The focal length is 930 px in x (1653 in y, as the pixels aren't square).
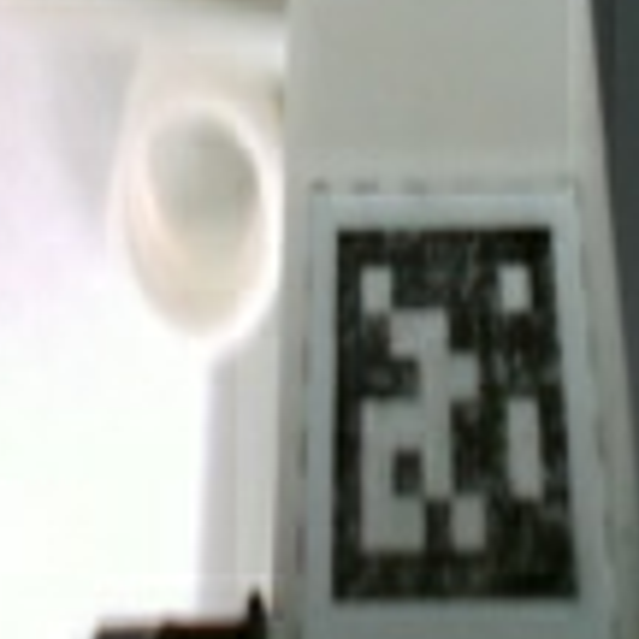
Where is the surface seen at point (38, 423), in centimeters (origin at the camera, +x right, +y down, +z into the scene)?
(-6.2, 1.3, 21.5)

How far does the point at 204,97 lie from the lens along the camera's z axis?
17.1 centimetres

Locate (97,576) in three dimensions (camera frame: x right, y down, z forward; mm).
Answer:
(-52, 34, 228)

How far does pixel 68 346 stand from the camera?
8.24 inches

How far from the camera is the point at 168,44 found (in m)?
0.17

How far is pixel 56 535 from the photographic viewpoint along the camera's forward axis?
224 millimetres

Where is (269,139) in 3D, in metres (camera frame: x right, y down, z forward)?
(-0.009, -0.019, 0.174)

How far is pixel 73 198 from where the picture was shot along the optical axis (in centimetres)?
19.9

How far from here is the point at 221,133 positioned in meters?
0.18

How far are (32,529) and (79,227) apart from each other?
0.05 metres

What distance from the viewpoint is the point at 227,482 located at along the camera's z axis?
22.2 cm

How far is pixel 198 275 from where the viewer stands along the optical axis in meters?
0.19

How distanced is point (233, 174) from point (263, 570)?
6.4 centimetres

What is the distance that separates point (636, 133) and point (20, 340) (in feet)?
0.45

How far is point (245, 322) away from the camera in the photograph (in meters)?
0.18
